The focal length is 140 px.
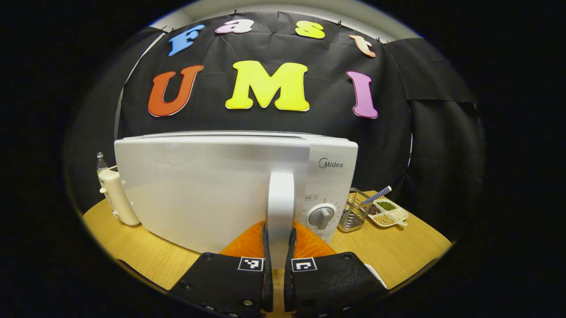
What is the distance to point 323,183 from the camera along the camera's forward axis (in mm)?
156

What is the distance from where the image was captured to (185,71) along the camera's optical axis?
0.421 metres

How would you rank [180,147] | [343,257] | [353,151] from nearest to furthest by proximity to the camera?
[343,257]
[180,147]
[353,151]

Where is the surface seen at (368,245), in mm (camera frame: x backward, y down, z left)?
(-219, 217, -196)

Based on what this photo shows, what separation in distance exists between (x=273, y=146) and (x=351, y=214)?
28.8cm

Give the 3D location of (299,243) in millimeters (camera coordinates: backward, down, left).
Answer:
(-98, 78, -15)

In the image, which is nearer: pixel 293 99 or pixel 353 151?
pixel 353 151

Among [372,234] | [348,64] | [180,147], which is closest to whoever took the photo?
[180,147]

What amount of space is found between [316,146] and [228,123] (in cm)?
46.2

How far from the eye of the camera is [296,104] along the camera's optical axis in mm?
530

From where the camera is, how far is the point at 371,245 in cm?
21.6

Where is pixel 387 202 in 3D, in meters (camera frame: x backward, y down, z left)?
(-0.375, 0.166, -0.373)

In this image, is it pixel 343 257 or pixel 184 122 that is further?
pixel 184 122

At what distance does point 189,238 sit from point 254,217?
14.6cm

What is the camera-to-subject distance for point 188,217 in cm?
15.3

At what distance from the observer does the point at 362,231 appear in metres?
0.271

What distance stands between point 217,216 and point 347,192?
167 mm

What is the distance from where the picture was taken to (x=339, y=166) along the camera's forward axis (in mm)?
154

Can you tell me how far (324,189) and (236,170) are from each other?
0.333 ft

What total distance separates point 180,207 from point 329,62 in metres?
0.822

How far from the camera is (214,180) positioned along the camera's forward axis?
0.453 ft

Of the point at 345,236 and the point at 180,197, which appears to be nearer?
the point at 180,197

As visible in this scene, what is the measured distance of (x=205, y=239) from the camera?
166mm
